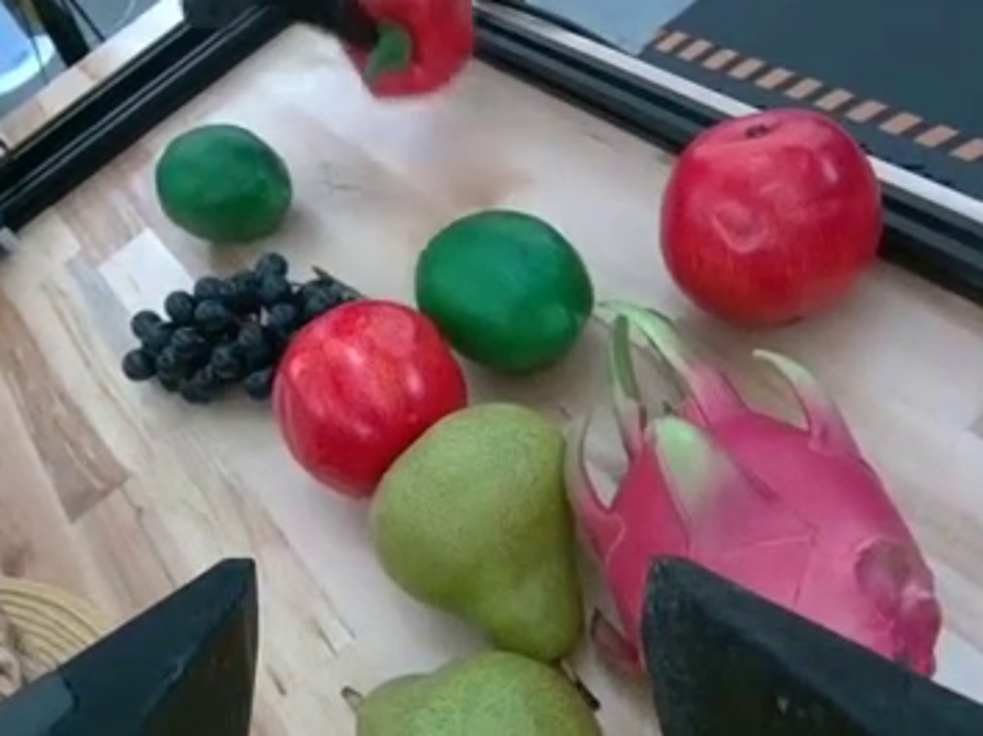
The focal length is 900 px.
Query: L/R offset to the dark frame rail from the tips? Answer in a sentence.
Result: The lateral shift required before the jaws line up with the dark frame rail is 8.3 inches right.
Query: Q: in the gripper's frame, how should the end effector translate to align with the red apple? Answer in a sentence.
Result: Aligning the claw with the red apple in the end effector's frame takes 5.3 inches right and 0.8 inches up.
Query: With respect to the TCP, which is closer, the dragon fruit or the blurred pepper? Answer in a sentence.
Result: In the comparison of the dragon fruit and the blurred pepper, the gripper's nearest is the dragon fruit.
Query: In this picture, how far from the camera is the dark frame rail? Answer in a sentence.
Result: From the viewpoint of this photo, the dark frame rail is 14.4 inches away.
